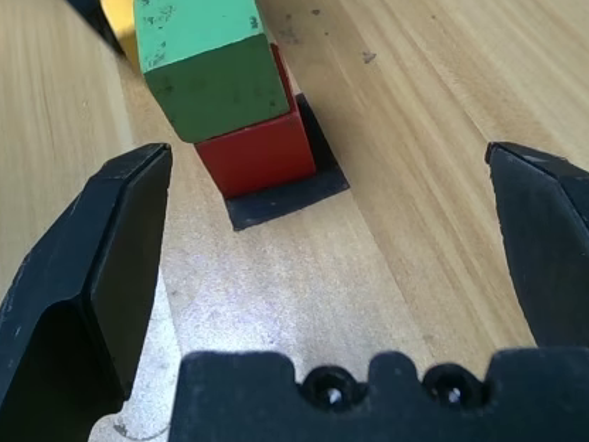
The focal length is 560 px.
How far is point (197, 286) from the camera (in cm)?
20.9
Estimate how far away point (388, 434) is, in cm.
5.5
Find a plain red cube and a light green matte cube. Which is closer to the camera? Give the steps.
Plain red cube: pixel (268, 155), depth ≈ 21.3 cm
Light green matte cube: pixel (208, 67), depth ≈ 17.5 cm
Comparison: 17.5 < 21.3
Answer: light green matte cube
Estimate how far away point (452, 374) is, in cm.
6.1
